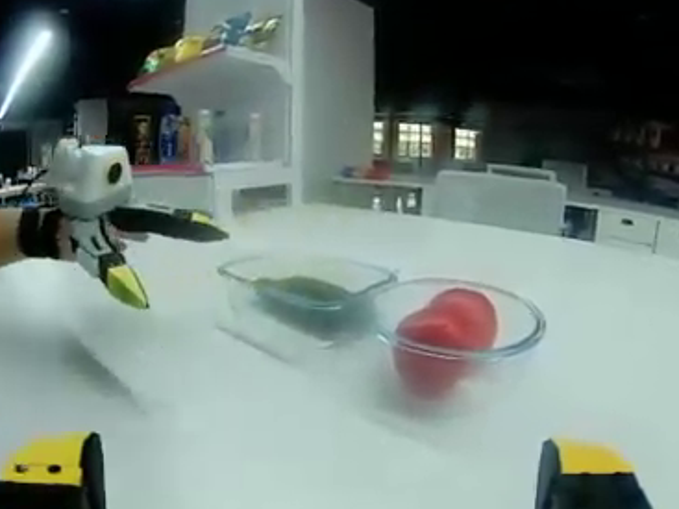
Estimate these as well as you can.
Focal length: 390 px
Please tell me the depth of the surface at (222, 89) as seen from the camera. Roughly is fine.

roughly 5ft

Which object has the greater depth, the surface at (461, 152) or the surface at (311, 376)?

the surface at (461, 152)

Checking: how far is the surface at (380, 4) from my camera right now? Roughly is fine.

roughly 12ft

